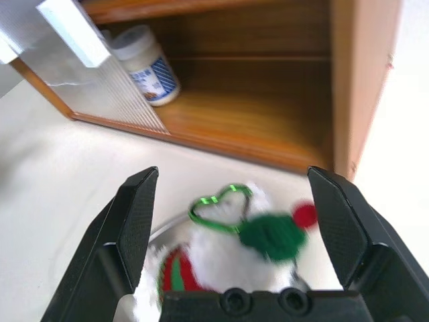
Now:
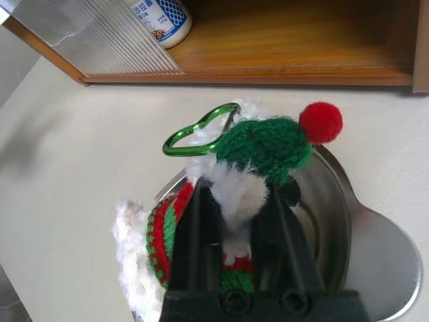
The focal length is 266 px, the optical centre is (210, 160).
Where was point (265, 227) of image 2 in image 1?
on the gripper
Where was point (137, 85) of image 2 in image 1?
[123, 131]
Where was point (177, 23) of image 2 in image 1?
[168, 90]
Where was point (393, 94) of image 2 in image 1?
hidden
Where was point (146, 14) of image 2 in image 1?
[144, 80]
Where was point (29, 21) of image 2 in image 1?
[35, 65]
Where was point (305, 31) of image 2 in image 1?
[269, 121]
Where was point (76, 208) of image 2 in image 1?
[50, 240]
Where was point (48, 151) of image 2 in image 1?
[24, 179]
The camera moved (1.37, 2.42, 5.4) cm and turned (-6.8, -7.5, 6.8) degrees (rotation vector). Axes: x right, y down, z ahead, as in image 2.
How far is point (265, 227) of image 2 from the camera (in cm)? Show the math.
Match in image 1: it moves with the camera, so can't triangulate
Depth by eye ≈ 7.4 cm
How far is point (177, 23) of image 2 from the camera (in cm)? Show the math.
Match in image 1: (168, 90)
Lens distortion: small
Without the rotation = (168, 90) rotated by (6.8, 7.5, -6.8) degrees = (192, 60)
Disparity in y = 60 − 23 = 37 px
Pixels from centre = 60 − 160 = -100 px
Depth = (focal length × move down − pixels from centre × move ahead) / disparity = (266 × 2.42 − (-100) × 5.4) / 37 = (643.72 − (-540)) / 37 = 1183.72 / 37 = 32.0 cm
